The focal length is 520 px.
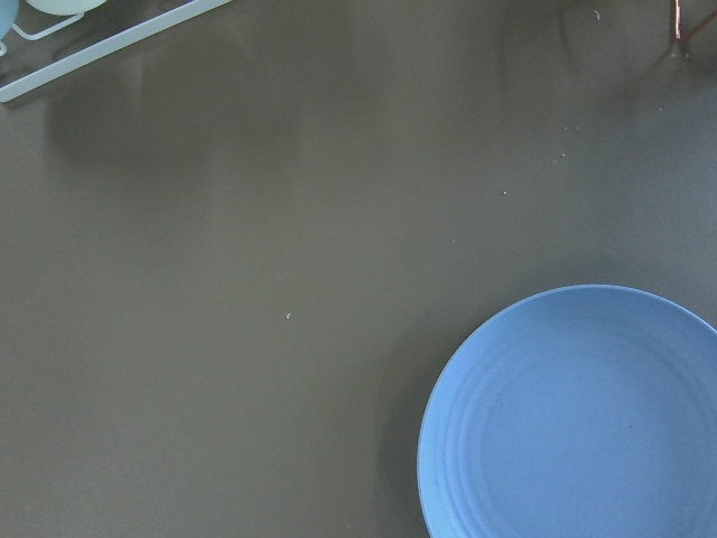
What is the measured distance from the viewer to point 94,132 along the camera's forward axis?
36.6 centimetres

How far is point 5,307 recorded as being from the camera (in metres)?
0.357

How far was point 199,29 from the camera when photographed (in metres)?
0.372

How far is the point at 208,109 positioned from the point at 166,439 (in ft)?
0.752

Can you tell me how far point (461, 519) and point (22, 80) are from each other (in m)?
0.420

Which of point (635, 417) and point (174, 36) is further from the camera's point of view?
point (174, 36)

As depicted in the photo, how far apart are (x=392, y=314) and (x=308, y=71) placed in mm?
181

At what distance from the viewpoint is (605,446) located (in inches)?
13.62

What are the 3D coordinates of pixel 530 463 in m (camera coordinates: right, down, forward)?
(0.114, 0.127, 0.346)

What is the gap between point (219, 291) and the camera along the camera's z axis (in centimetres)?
35.7

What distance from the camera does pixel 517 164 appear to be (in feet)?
1.193

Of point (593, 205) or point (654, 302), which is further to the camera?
point (593, 205)

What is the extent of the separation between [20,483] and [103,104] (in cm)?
26.5

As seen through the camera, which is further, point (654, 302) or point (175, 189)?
point (175, 189)

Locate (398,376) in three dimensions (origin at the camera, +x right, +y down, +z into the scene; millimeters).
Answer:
(27, 70, 353)

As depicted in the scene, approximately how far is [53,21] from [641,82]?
41.2cm

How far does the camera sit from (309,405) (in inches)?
13.83

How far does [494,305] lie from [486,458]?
102 mm

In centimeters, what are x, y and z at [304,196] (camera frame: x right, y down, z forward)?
(-3.8, -5.2, 36.2)

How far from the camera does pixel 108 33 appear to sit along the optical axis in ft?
1.190

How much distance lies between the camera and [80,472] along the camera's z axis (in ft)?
1.142
